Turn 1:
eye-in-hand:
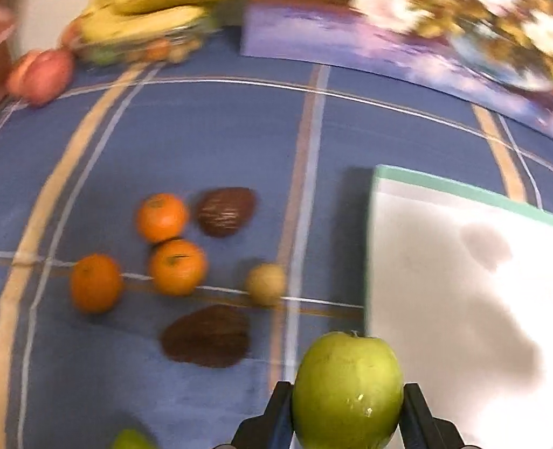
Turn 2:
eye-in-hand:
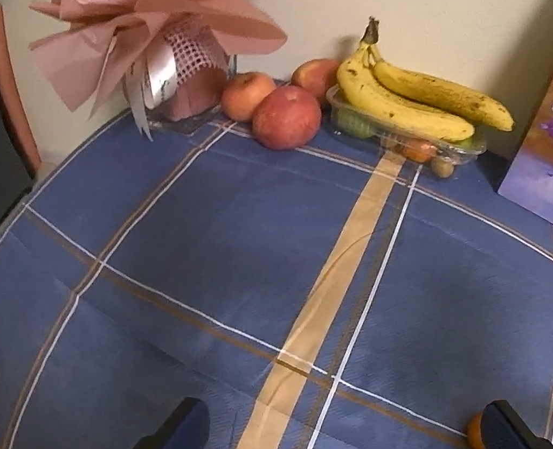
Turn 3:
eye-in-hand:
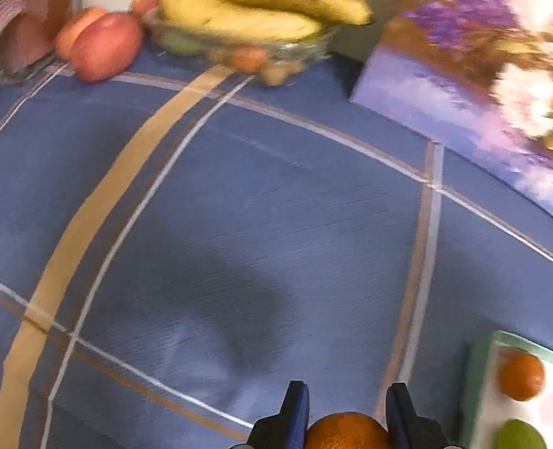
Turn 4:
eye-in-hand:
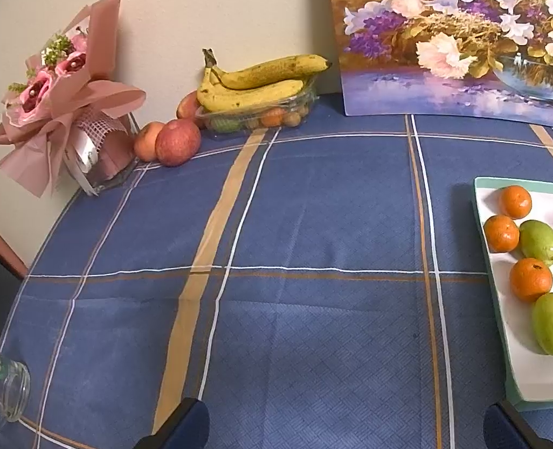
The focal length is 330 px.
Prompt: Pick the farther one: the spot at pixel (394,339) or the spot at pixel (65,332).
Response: the spot at pixel (65,332)

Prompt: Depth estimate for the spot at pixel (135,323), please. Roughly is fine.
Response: 33 cm

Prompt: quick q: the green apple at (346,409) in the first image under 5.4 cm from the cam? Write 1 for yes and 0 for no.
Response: 0

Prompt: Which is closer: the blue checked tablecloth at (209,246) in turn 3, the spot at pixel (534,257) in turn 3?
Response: the blue checked tablecloth at (209,246) in turn 3

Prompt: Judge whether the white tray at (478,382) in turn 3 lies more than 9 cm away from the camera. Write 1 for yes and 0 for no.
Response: 1

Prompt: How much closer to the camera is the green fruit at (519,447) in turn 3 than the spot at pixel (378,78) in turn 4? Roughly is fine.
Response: 32 cm

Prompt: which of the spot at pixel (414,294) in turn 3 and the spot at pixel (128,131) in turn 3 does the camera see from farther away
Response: the spot at pixel (128,131) in turn 3

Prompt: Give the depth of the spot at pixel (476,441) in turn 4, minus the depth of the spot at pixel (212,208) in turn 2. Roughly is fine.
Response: -16 cm

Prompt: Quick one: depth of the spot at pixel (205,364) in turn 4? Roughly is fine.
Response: 27 cm

